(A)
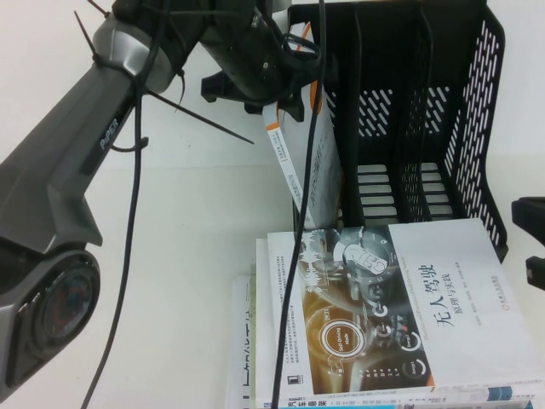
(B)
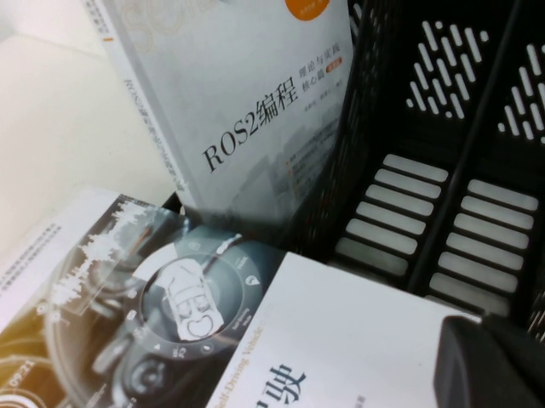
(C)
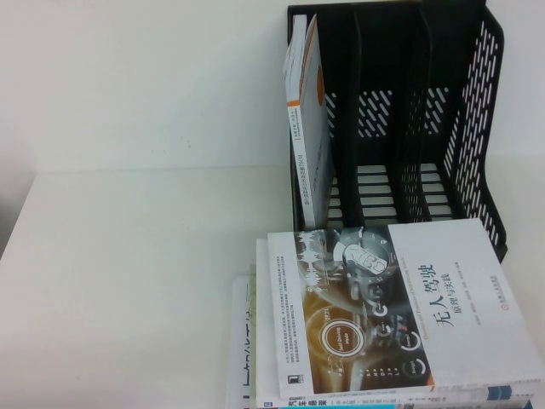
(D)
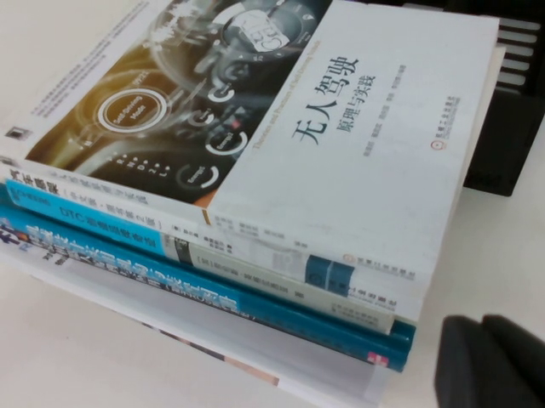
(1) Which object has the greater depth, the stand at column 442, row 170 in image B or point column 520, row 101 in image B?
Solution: stand at column 442, row 170 in image B
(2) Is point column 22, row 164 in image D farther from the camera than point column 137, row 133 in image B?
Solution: no
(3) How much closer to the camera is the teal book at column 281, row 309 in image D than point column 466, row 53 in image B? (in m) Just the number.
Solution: 0.166
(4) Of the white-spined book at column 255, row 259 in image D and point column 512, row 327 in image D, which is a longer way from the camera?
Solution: white-spined book at column 255, row 259 in image D
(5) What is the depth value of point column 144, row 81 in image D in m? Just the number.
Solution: 0.305
